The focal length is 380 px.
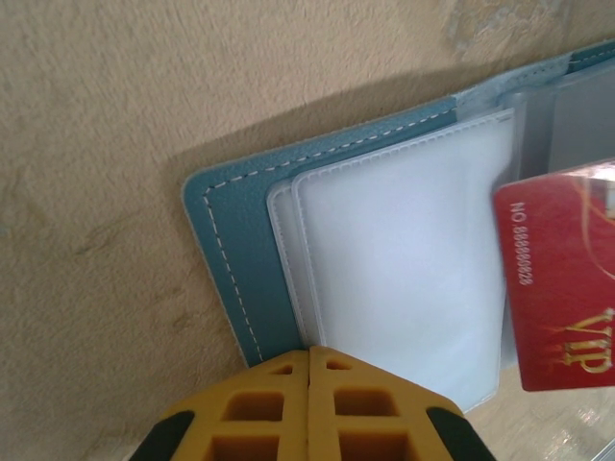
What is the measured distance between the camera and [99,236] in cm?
6.4

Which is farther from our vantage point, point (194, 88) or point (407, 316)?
point (407, 316)

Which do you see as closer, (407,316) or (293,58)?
(293,58)

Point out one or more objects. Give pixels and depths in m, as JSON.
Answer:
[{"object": "red card", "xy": [557, 279], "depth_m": 0.099}]

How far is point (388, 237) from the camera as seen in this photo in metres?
0.085

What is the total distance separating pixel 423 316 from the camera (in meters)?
0.099

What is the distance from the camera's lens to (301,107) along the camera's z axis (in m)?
0.072

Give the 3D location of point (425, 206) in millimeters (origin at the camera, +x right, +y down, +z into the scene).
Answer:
(28, -5, 86)

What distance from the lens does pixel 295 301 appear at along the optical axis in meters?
0.082

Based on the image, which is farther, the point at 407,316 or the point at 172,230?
the point at 407,316

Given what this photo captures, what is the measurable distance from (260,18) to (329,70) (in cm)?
1.6

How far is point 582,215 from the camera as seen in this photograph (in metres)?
0.089

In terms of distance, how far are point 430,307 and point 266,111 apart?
0.066 metres

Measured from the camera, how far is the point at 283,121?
71 mm

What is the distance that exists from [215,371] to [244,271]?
2.8 centimetres

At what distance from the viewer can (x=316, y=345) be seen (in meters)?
0.089

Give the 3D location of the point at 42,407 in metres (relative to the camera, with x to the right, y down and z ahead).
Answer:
(-0.050, 0.034, 0.071)
